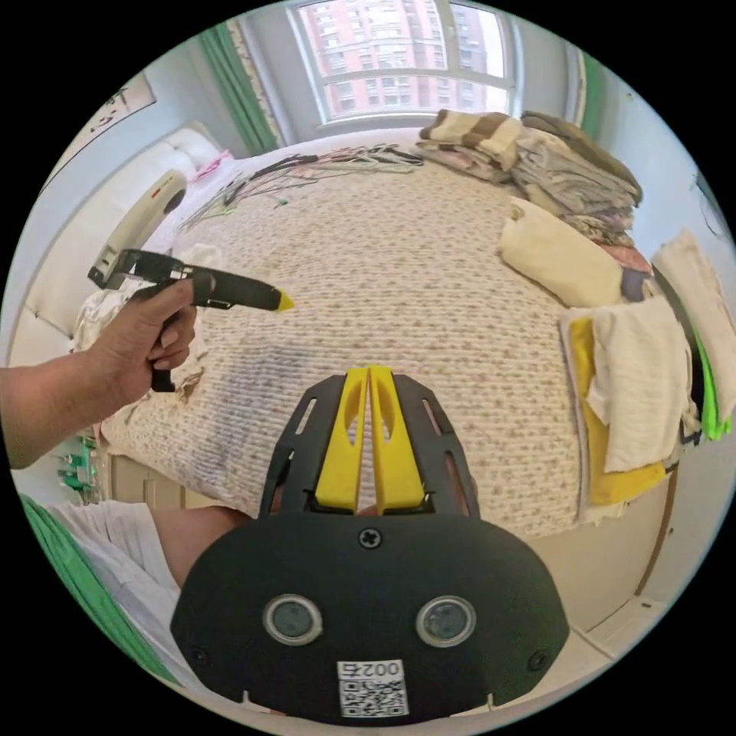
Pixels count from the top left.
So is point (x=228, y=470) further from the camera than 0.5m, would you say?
no
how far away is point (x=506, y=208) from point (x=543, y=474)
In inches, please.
25.3in
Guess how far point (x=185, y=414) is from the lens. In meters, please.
0.328m
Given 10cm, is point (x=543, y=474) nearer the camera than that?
no
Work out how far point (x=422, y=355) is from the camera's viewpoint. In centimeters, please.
30.6cm
